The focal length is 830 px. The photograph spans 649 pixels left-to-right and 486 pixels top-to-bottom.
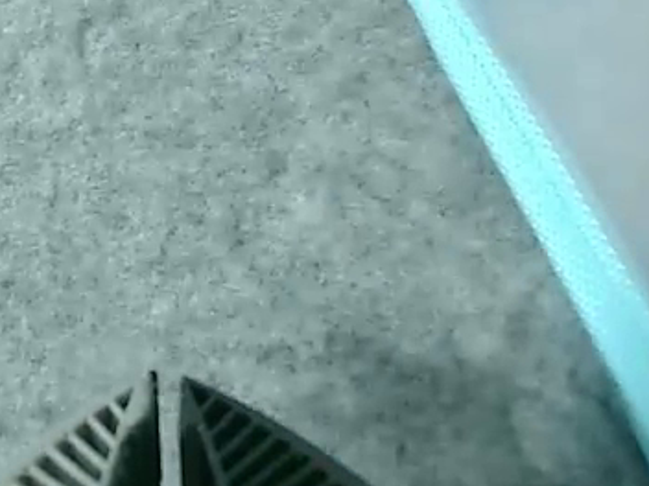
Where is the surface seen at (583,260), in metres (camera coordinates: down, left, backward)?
(0.003, -0.043, -0.145)

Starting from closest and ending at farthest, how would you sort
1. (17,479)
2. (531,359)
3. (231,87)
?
(17,479) → (531,359) → (231,87)

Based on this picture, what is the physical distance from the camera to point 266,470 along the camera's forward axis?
105mm

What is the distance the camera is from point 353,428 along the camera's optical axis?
159 millimetres

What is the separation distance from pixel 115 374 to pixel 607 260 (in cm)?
10.1

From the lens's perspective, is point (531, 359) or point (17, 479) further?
point (531, 359)

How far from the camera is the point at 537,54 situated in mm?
173

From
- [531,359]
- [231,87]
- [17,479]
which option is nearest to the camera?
[17,479]

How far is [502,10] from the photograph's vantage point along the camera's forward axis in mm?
179

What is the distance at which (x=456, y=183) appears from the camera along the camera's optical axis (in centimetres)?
17.1

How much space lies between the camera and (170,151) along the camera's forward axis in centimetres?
19.6

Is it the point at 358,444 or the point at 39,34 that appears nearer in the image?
the point at 358,444

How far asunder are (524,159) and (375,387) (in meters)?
0.051

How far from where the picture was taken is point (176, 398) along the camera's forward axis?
0.171 metres

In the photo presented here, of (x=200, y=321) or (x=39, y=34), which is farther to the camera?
(x=39, y=34)

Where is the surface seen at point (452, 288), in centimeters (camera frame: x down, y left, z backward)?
(0.9, -2.5, -16.3)

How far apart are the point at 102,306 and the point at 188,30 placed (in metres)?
0.074

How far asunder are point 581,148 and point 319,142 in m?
0.054

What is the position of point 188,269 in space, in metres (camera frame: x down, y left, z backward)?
(0.006, 0.030, -0.182)

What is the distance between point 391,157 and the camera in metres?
0.178

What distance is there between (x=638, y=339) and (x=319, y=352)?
0.191ft

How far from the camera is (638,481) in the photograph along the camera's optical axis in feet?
0.470

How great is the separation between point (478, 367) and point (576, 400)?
17 millimetres
